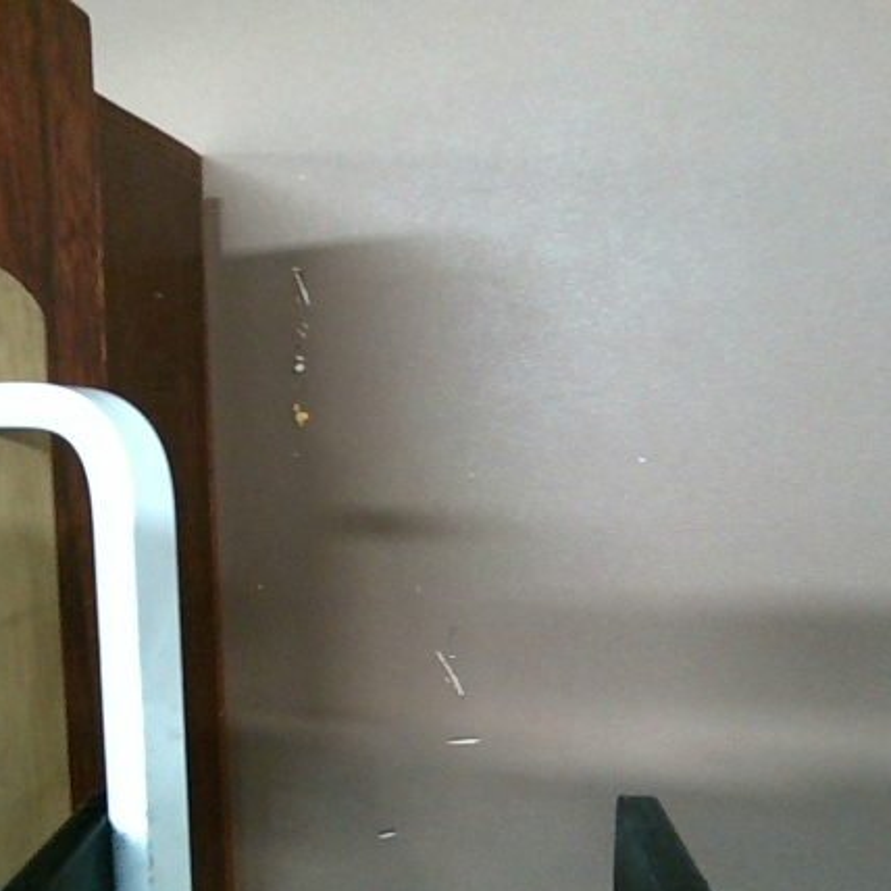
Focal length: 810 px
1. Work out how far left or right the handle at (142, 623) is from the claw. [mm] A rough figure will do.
Left 36 millimetres.
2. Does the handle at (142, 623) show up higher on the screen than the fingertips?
Yes.
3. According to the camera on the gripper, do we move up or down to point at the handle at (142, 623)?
Up.
